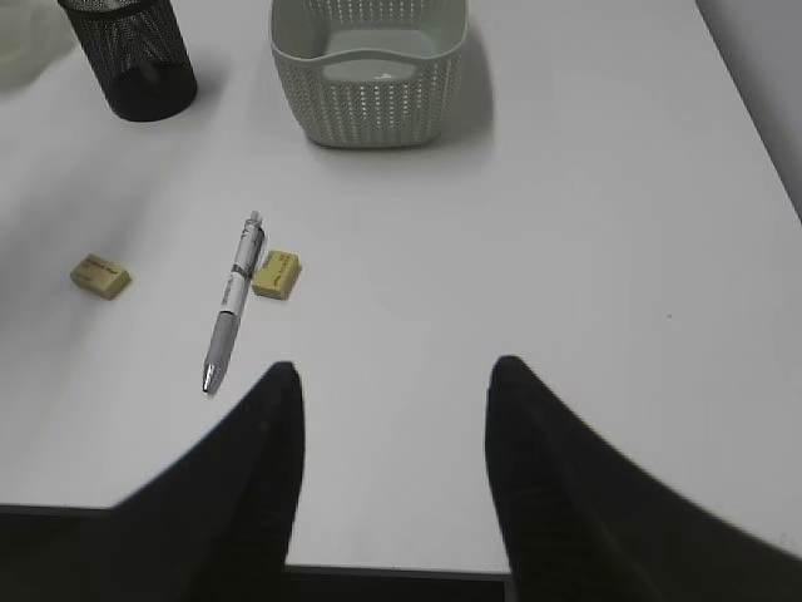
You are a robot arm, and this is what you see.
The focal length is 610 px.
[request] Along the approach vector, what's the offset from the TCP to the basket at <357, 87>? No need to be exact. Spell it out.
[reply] Thirty-five centimetres.
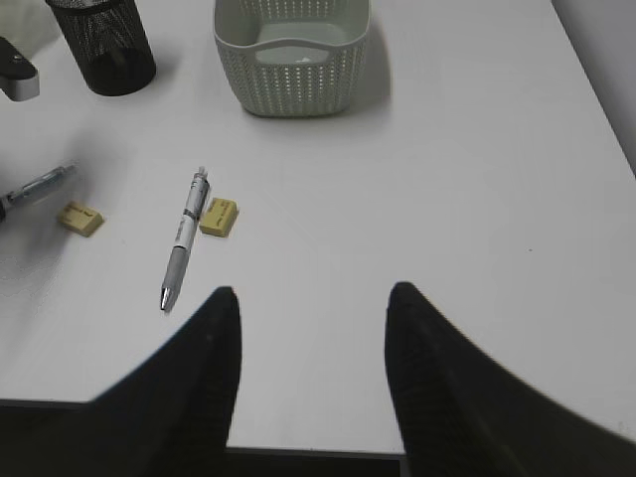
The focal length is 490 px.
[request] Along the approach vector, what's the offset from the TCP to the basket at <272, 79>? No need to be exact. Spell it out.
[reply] Thirty-six centimetres.
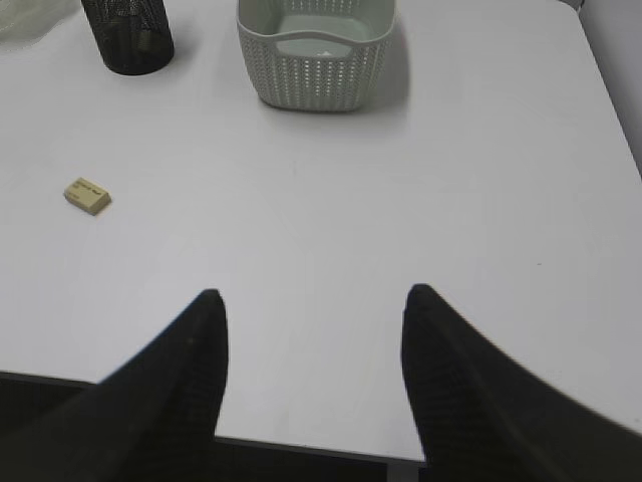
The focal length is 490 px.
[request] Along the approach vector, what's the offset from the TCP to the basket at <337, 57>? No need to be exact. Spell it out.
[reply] Thirty-five centimetres.
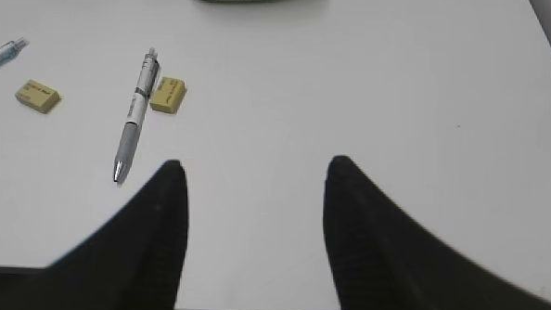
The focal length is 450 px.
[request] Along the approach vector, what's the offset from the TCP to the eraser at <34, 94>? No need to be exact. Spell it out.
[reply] Twenty-eight centimetres.
